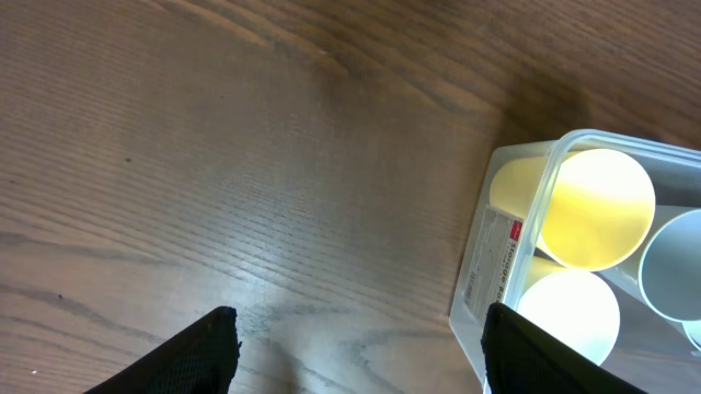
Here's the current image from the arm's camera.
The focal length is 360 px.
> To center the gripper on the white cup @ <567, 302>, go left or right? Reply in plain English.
Relative to the gripper, the white cup @ <567, 302> is on the right.
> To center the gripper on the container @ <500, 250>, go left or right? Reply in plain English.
Relative to the gripper, the container @ <500, 250> is on the right.
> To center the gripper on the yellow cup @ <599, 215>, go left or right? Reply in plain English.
Relative to the gripper, the yellow cup @ <599, 215> is on the right.
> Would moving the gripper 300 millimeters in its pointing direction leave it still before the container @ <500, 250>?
Nope
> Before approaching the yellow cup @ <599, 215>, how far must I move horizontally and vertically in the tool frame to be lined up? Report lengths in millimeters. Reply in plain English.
The alignment correction needed for the yellow cup @ <599, 215> in the gripper frame is 166 millimeters right and 43 millimeters down.
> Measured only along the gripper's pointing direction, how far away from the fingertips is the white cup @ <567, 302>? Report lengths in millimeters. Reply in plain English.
Looking down the gripper's axis, the fingertips are behind the white cup @ <567, 302> by 100 millimeters.
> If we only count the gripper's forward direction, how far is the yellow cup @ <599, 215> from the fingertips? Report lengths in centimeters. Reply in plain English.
In the pointing direction, the distance still to close between the jaws and the yellow cup @ <599, 215> is 13.8 centimeters.
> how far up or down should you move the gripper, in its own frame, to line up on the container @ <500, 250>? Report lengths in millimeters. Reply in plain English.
The TCP, moving up or down in gripper coordinates to center on the container @ <500, 250>, needs to go 63 millimeters down.
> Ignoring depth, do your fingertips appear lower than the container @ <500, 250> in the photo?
Yep.
